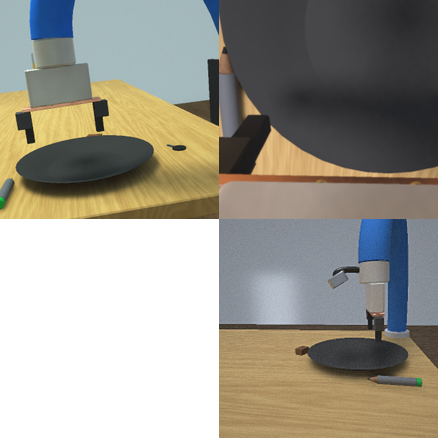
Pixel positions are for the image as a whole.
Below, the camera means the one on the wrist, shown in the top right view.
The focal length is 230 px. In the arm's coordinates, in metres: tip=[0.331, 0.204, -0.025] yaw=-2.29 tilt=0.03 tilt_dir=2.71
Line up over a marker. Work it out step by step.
Marker: pixel (228, 95)
Spot straight below the gripper: (354, 80)
Offset right in the picture ~ -0.107 m
Offset up in the picture ~ -0.011 m
Picture right, in the arm's axes = (cos(yaw), sin(yaw)) = (cos(-2.29), sin(-2.29)) = (-0.659, -0.752)
Picture up, in the arm's axes = (-sin(yaw), cos(yaw)) = (0.752, -0.659)
Move = offset right * picture right + offset up * picture up = -0.107 * (-0.659, -0.752) + (-0.011) * (0.752, -0.659) = (0.062, 0.088) m
Target = tip + move = (0.331, 0.204) + (0.062, 0.088) = (0.393, 0.292) m
Length of the move = sqrt(0.062**2 + 0.088**2) = 0.108 m
Lined up before moving (within 0.02 m)? 0.108 >= 0.02, so no
